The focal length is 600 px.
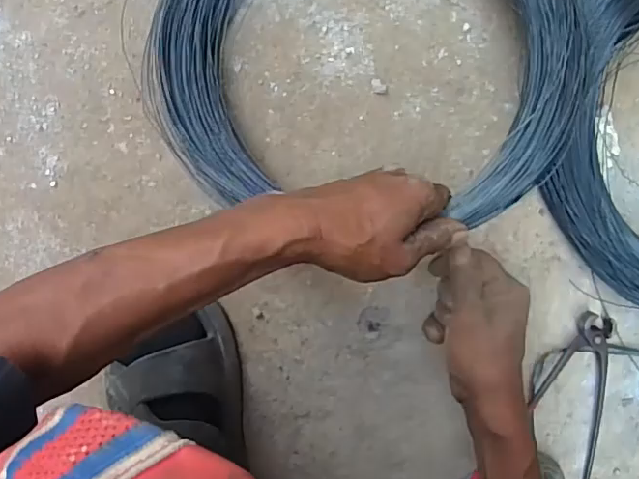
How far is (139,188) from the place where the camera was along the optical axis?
0.472 meters

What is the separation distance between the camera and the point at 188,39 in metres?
0.429

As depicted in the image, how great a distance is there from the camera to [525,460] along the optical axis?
0.362 m

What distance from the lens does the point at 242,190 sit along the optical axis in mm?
453

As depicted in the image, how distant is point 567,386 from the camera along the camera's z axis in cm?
49.6

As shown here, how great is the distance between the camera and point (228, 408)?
478 mm

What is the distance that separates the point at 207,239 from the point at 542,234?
0.303m

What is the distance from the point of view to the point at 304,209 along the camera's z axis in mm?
325

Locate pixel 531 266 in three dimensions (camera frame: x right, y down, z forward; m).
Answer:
(0.181, 0.021, 0.485)

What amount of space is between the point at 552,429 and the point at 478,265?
0.701 feet

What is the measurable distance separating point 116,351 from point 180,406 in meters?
0.151

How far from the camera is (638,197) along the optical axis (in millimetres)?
476

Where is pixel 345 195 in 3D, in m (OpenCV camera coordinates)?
(0.015, -0.025, 0.336)

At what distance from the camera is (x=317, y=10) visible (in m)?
0.454

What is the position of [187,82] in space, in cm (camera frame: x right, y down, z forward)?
(-9.8, -12.0, 43.6)
